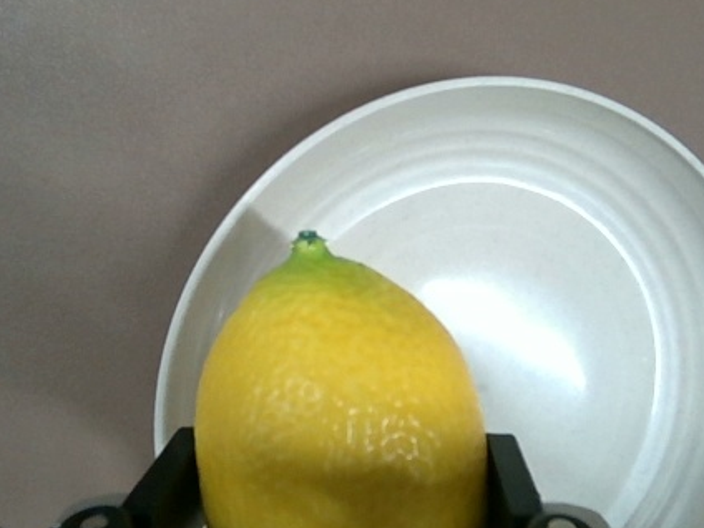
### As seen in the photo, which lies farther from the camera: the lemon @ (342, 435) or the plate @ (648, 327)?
the plate

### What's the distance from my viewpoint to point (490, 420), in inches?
8.4 inches

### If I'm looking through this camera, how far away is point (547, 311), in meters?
0.213 meters

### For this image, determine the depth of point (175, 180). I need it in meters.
0.196 meters

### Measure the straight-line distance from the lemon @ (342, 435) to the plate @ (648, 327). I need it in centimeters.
13.7 centimeters

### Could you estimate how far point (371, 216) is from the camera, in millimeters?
201 millimeters

